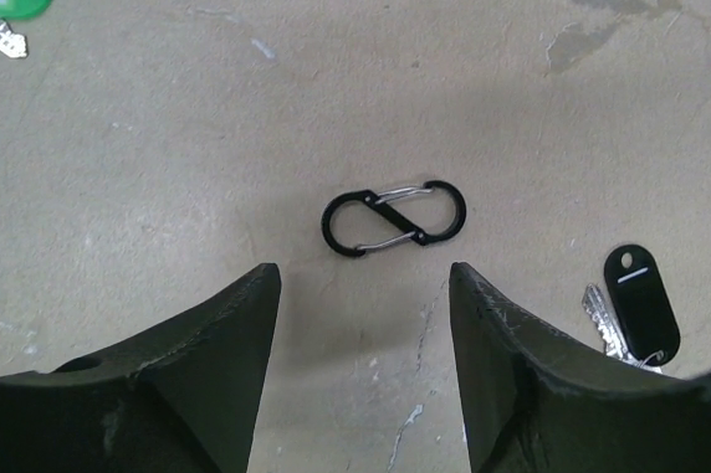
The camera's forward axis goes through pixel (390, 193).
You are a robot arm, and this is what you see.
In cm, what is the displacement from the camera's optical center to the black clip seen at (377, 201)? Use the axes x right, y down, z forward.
(-0.5, 0.3, 17.1)
